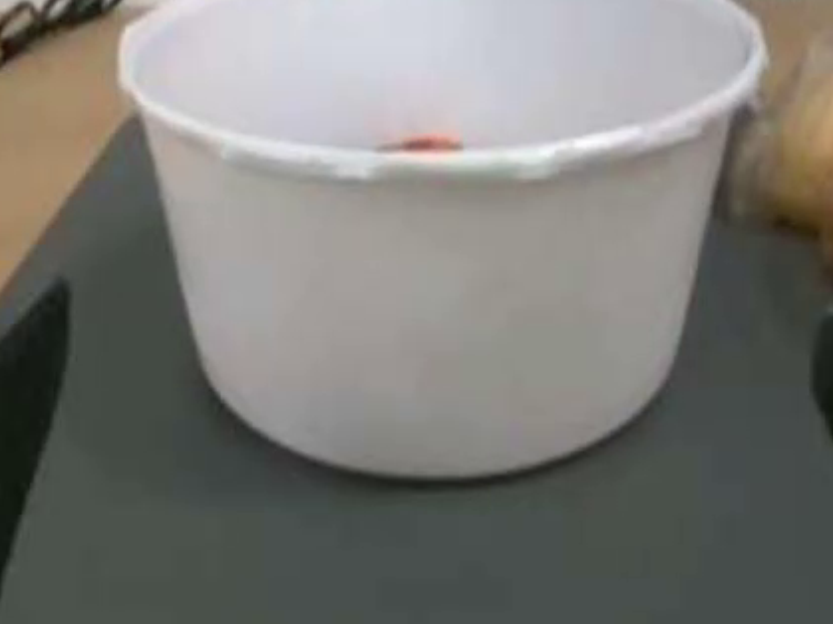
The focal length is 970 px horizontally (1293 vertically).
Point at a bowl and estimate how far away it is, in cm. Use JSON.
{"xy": [446, 223], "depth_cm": 25.9}
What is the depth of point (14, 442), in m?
0.110
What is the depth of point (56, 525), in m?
0.306
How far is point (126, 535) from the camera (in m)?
0.302
